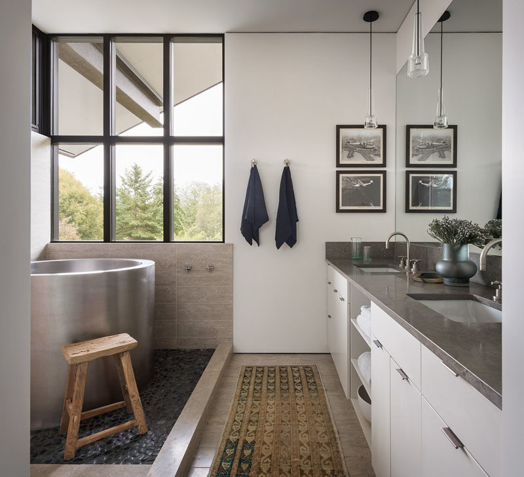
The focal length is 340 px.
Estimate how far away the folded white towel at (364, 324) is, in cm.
177.7
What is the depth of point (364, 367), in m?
1.798
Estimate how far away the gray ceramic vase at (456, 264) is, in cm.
173.1
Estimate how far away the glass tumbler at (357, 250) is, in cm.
296.3
